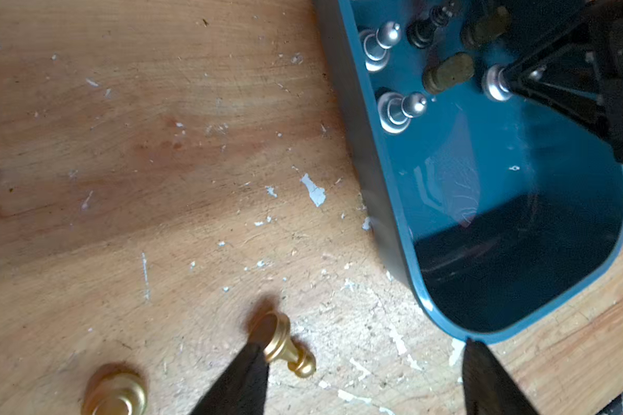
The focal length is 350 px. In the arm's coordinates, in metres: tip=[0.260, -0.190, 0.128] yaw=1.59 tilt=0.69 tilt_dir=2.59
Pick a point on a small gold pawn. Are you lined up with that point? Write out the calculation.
Small gold pawn: pixel (272, 331)
Going straight down, the gripper lands at: (278, 273)
Offset right in the picture ≈ -0.006 m
Offset up in the picture ≈ -0.022 m
Picture right, in the arm's axes = (cos(yaw), sin(yaw)) = (cos(1.59), sin(1.59)) = (-0.019, 1.000)
Picture up, in the arm's axes = (-sin(yaw), cos(yaw)) = (-1.000, -0.019)
Move = offset right × picture right + offset up × picture up = -0.006 × (-0.019, 1.000) + (-0.022) × (-1.000, -0.019) = (0.022, -0.006) m
New position = tip + move = (0.260, -0.190) + (0.022, -0.006) = (0.282, -0.196) m
Length of the move = √(0.022² + (-0.006)²) = 0.023 m
Lined up (within 0.02 m)? 0.023 ≥ 0.02, so no
